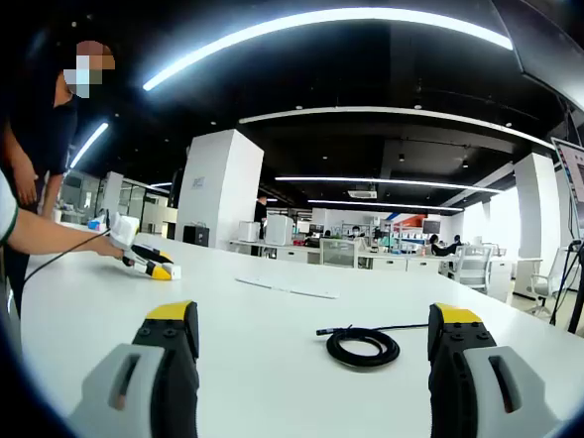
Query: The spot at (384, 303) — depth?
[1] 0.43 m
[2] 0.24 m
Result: 1
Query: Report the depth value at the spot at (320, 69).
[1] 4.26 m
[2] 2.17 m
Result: 2
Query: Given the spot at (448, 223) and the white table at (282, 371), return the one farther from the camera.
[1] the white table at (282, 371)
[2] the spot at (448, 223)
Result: 2
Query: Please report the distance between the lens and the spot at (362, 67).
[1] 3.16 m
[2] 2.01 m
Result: 2
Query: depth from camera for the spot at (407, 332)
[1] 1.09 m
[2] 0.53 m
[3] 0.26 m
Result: 3
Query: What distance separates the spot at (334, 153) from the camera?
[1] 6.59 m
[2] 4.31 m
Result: 2
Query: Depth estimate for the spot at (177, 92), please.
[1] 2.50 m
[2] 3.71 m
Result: 1
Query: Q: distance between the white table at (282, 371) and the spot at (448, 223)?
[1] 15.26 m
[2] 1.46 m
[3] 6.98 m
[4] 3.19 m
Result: 3
